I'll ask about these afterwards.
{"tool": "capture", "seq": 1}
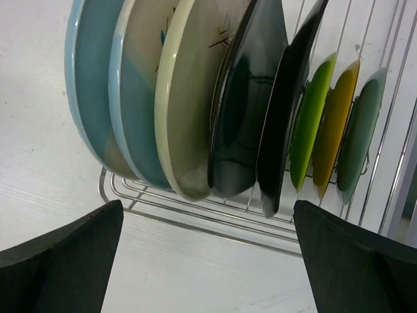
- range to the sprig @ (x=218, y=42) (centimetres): 21.7
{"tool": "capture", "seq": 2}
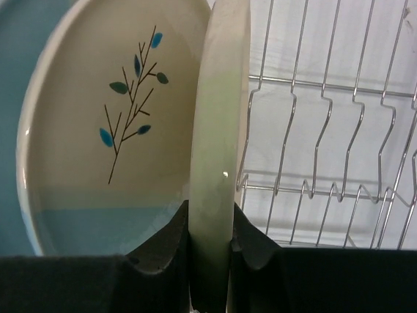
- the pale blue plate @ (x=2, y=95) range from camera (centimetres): 11.3
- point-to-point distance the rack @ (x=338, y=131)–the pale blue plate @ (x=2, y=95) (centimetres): 29.2
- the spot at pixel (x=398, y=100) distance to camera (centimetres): 29.8
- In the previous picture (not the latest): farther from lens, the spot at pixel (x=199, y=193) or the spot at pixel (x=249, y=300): spot at pixel (x=249, y=300)
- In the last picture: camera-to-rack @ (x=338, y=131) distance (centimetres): 30.5
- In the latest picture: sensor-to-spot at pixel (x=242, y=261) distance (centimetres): 7.2
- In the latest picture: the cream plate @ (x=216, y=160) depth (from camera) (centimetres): 8.9
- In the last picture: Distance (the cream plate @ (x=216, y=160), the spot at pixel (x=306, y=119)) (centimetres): 23.8
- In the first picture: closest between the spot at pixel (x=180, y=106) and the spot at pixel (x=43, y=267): spot at pixel (x=43, y=267)
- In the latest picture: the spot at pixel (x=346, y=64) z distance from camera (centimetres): 28.8
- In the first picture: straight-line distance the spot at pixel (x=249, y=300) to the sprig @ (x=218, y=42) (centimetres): 33.0
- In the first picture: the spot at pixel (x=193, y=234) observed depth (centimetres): 38.0
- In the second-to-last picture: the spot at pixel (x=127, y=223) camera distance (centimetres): 37.6
